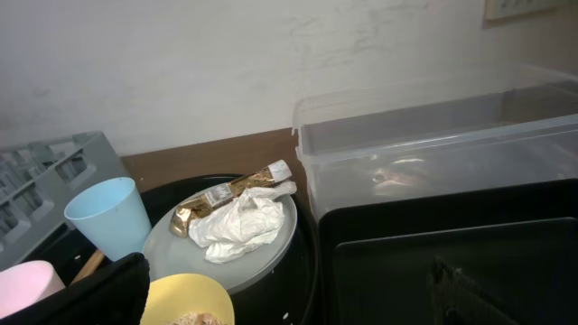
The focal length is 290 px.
Horizontally, the gripper falls on this side of the plate at 173,253 in the photo: right
Gripper direction (vertical, image) to get closer to the bowl at 183,293: down.
The gripper backs away from the bowl at 183,293 by moving to the right.
